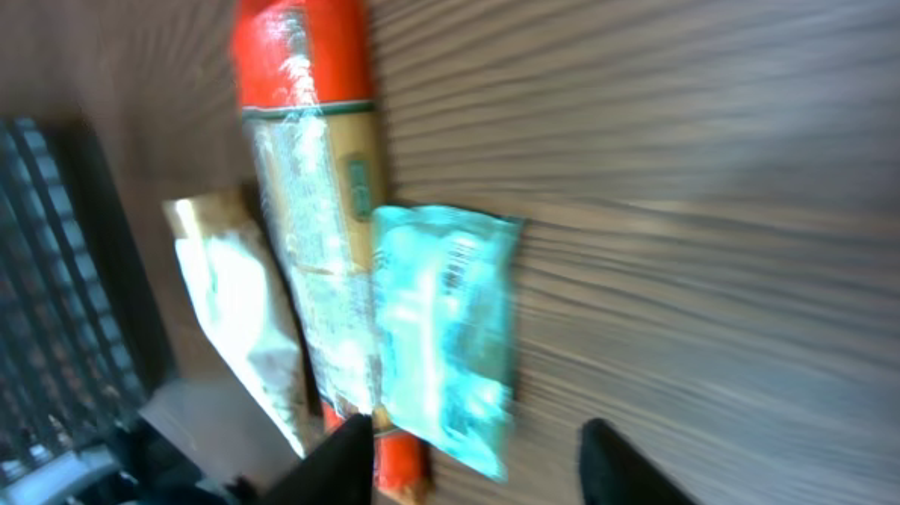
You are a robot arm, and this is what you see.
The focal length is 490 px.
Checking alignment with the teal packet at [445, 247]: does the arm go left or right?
left
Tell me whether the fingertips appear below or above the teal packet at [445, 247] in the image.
below
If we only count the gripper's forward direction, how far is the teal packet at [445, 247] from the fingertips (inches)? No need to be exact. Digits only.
5
